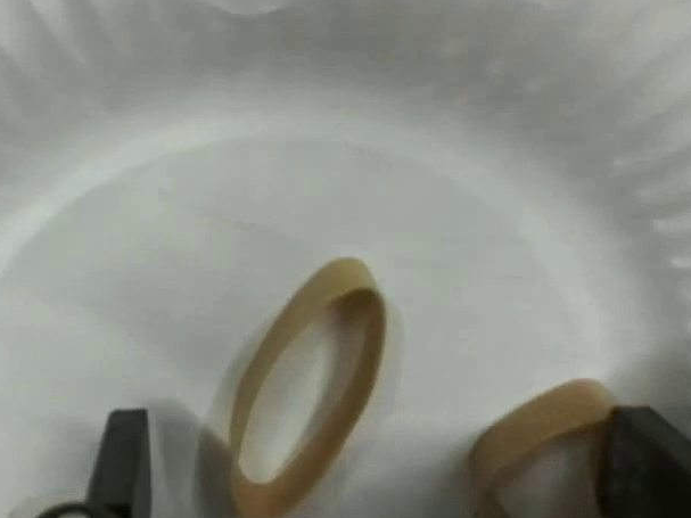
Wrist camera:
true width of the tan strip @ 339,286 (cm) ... 2.6
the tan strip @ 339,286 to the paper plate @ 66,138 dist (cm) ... 5.8
